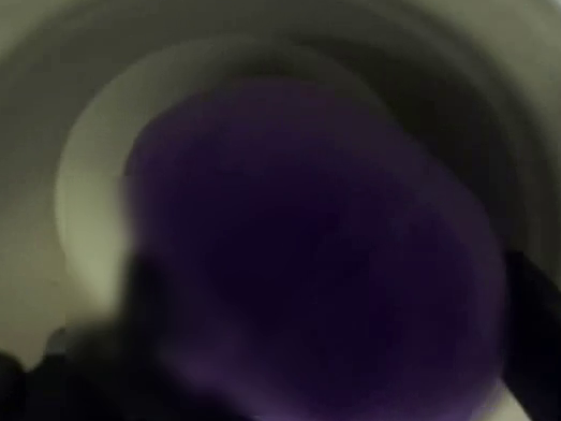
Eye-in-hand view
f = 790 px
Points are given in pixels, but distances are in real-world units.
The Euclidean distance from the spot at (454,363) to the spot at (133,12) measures 8.8 centimeters.
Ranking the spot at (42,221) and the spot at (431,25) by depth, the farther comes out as the spot at (42,221).
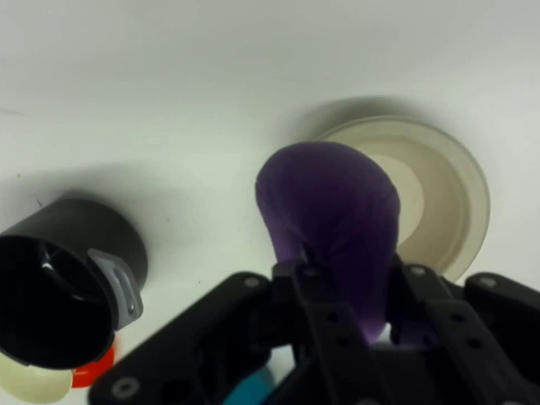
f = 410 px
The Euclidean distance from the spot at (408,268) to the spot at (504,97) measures 23.8 centimeters.
